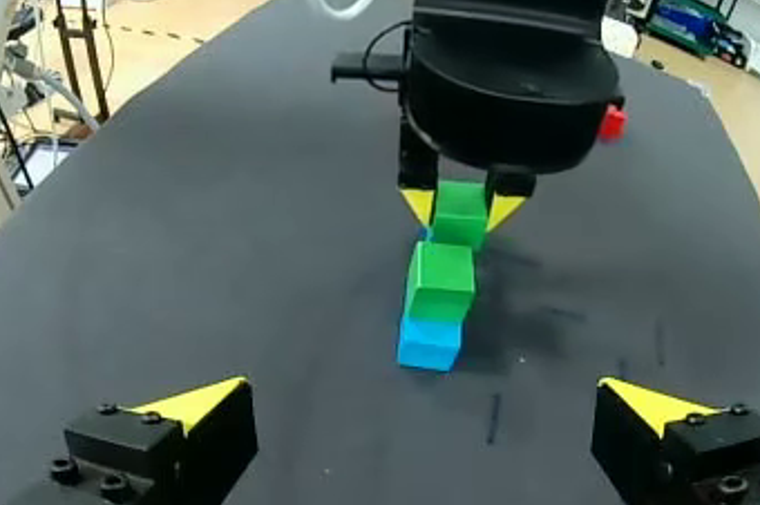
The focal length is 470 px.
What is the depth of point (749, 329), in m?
0.326
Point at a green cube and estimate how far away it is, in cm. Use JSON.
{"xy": [443, 271], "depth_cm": 23.7}
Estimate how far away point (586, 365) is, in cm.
28.1
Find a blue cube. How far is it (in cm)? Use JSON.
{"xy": [430, 347], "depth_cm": 24.4}
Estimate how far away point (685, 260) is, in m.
0.370
